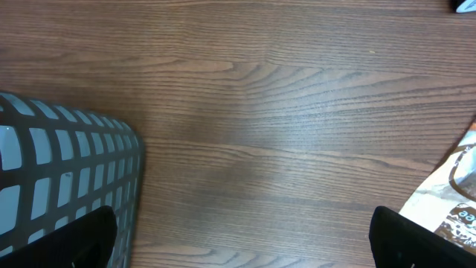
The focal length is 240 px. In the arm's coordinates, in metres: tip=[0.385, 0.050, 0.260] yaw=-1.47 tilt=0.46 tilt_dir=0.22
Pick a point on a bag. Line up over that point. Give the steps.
Bag: pixel (455, 195)
Going straight down, the gripper lands at: (248, 157)
Gap right in the picture: about 0.295 m
Gap up in the picture: about -0.051 m
Picture right, in the arm's axes = (cos(yaw), sin(yaw)) = (cos(-1.47), sin(-1.47)) = (0.101, -0.995)
Picture up, in the arm's axes = (-sin(yaw), cos(yaw)) = (0.995, 0.101)
Move = gap right * picture right + gap up * picture up = 0.295 * (0.101, -0.995) + (-0.051) * (0.995, 0.101) = (-0.021, -0.299) m
New position = tip + move = (0.385, 0.050) + (-0.021, -0.299) = (0.364, -0.249) m
Distance to move = sqrt((-0.021)^2 + (-0.299)^2) = 0.300 m
Lined up before moving (within 0.02 m)? 0.300 >= 0.02, so no
